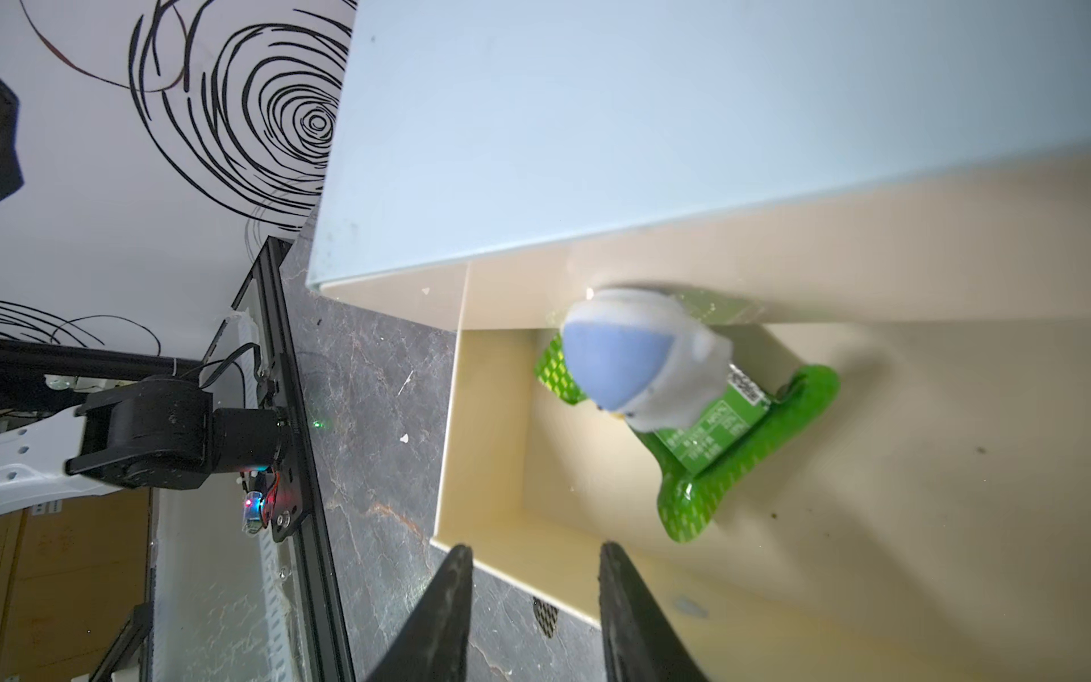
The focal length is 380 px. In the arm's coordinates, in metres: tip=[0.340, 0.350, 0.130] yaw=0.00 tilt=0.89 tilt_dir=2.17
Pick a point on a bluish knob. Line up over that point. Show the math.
Bluish knob: at (634, 359)
Going straight down, the gripper lands at: (628, 517)
Gap right in the image ≈ 0.038 m
Gap up in the image ≈ 0.038 m
Image right, in the arm's axes = (cos(yaw), sin(yaw)) = (cos(0.00), sin(0.00)) = (1.000, 0.000)
Image up, in the arm's axes = (-sin(yaw), cos(yaw)) = (0.000, 1.000)
Move = gap right · image right + gap up · image up = 0.038 · (1.000, 0.000) + 0.038 · (0.000, 1.000) = (0.038, 0.038) m
New position = tip + move = (0.340, 0.350) + (0.038, 0.038) = (0.378, 0.388) m
Distance to move = √(0.038² + 0.038²) = 0.054 m
Lined up already (within 0.02 m)? 0.054 ≥ 0.02, so no
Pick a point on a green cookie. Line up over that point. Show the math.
Green cookie: at (737, 456)
Going straight down, the gripper lands at: (628, 517)
Gap right in the image ≈ 0.041 m
Gap up in the image ≈ 0.022 m
Image right, in the arm's axes = (cos(yaw), sin(yaw)) = (cos(0.00), sin(0.00)) = (1.000, 0.000)
Image up, in the arm's axes = (-sin(yaw), cos(yaw)) = (0.000, 1.000)
Move = gap right · image right + gap up · image up = 0.041 · (1.000, 0.000) + 0.022 · (0.000, 1.000) = (0.041, 0.022) m
New position = tip + move = (0.340, 0.350) + (0.041, 0.022) = (0.381, 0.372) m
Distance to move = √(0.041² + 0.022²) = 0.047 m
Lined up already (within 0.02 m)? 0.047 ≥ 0.02, so no
